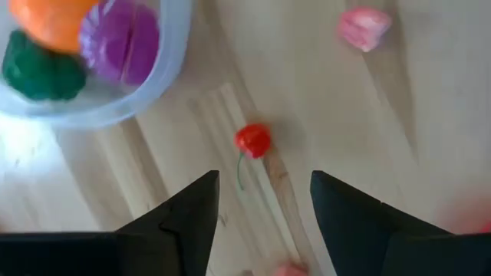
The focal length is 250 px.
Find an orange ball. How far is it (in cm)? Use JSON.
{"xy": [48, 18], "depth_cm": 15.4}
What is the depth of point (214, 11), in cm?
18.1
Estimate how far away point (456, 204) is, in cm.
17.2
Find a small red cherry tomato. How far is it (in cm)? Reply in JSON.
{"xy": [253, 136], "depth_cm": 17.4}
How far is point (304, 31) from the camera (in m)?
0.17
